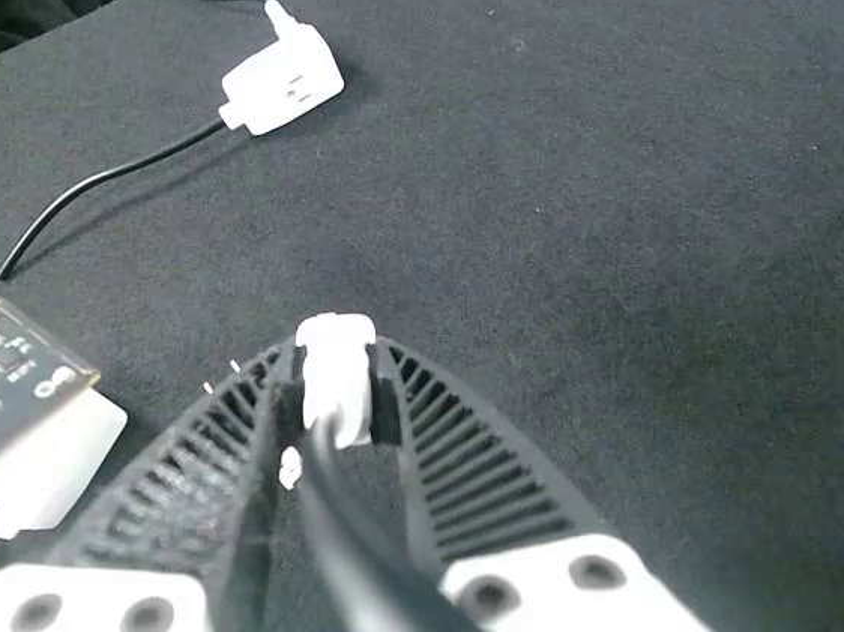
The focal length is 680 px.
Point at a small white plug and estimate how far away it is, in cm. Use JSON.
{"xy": [337, 389], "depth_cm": 12.1}
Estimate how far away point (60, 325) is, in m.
0.292
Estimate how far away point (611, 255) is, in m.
0.235
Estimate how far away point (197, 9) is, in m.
0.367
